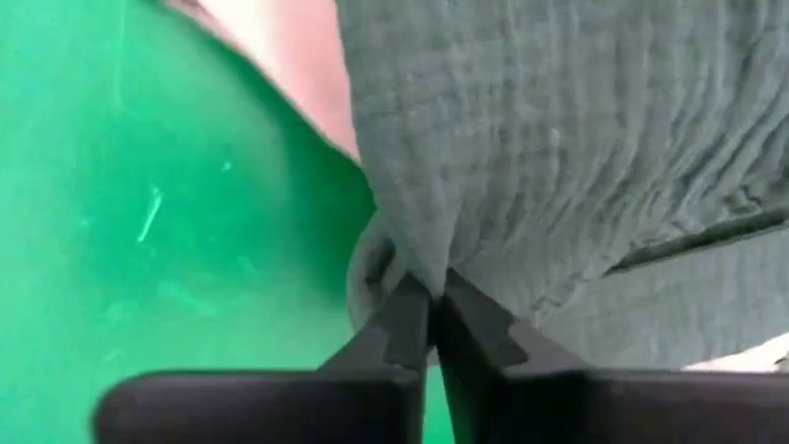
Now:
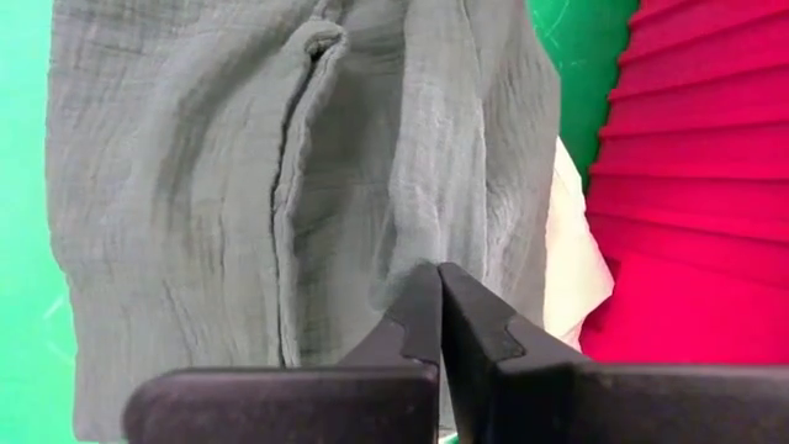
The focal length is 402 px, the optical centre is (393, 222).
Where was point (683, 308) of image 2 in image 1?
out of view
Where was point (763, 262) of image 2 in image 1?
out of view
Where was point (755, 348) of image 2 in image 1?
out of view
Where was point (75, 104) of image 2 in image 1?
out of view
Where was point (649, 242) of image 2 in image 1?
out of view
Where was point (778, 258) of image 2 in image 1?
out of view
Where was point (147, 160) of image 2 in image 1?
out of view
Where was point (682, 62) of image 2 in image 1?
out of view
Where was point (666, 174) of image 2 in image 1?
out of view
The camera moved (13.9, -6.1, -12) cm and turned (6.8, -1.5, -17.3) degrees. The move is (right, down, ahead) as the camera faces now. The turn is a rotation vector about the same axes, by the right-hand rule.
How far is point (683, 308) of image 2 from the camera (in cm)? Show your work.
Match in image 1: out of view, so can't triangulate
Depth: about 23.4 cm
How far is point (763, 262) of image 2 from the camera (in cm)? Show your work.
Match in image 1: out of view, so can't triangulate
Depth: about 20.2 cm
